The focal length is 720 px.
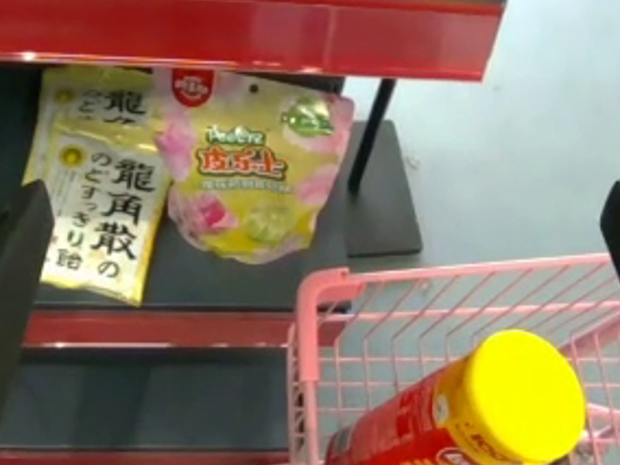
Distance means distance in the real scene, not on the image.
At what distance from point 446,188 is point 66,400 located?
869 millimetres

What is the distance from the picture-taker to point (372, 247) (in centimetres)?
136.5

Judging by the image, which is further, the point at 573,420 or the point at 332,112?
the point at 332,112

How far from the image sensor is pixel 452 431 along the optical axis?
387 mm

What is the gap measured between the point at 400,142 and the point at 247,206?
93.2cm

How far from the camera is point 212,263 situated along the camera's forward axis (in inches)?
28.24

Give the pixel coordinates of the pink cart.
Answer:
[402,282]

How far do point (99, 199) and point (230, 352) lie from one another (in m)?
0.430

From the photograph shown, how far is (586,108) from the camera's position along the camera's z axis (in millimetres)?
1658

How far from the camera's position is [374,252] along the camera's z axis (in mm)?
1364

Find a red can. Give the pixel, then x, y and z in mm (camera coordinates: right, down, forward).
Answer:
[459, 426], at (78, 103, 380)

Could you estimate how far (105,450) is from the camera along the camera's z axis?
3.306ft

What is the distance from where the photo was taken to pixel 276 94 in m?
0.597

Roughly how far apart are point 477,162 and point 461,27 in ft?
4.024

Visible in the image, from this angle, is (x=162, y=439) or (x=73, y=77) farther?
(x=162, y=439)

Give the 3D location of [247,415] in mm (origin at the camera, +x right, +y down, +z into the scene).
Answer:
(-92, 268, 1033)

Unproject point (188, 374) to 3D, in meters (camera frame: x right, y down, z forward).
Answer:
(-0.181, 0.213, 1.052)

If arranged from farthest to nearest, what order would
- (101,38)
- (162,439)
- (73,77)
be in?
(162,439) > (73,77) > (101,38)

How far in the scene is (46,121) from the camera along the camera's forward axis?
746 millimetres
